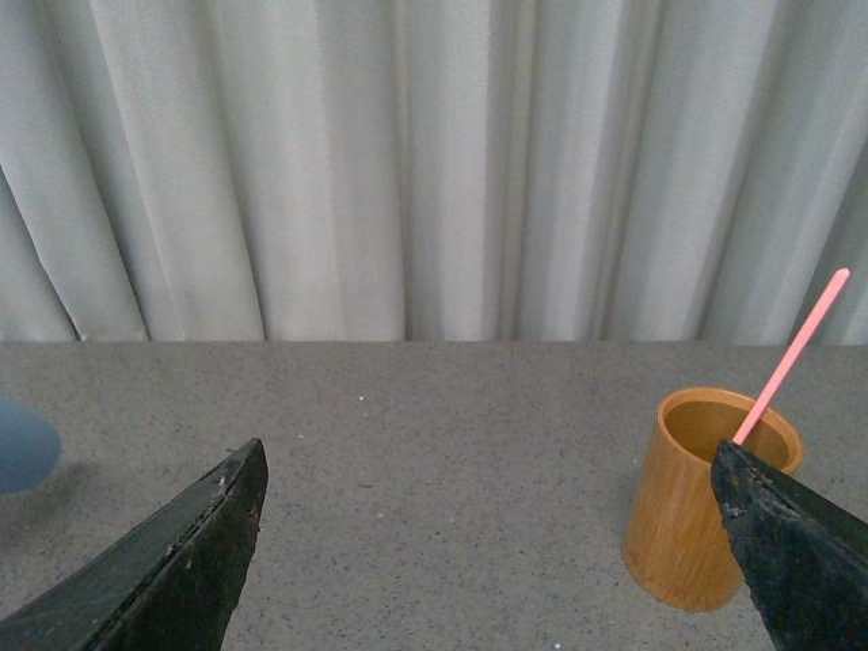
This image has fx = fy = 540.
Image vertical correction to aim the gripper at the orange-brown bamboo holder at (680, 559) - down
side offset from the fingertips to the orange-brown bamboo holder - 148 mm to the right
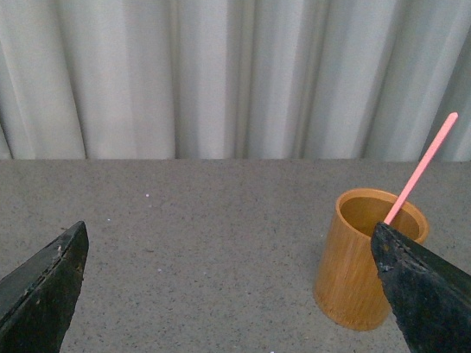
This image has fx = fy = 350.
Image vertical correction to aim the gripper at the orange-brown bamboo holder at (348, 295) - down
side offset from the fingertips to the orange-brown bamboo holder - 146 mm to the right
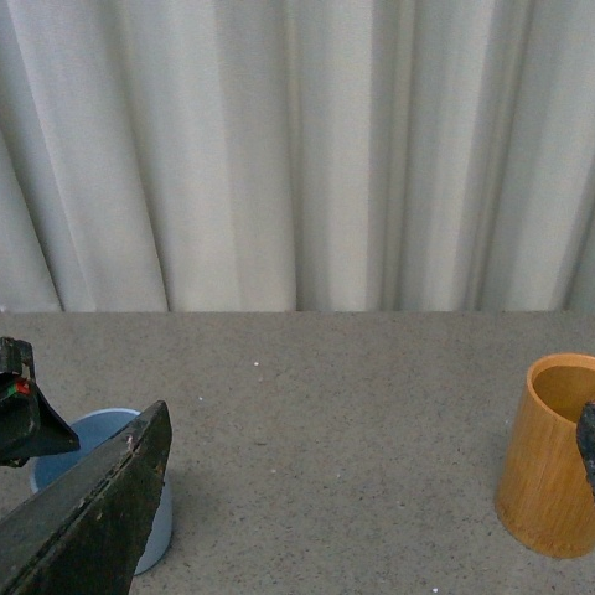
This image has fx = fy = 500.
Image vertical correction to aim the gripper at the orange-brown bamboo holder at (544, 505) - down
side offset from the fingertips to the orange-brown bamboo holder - 146 mm to the right
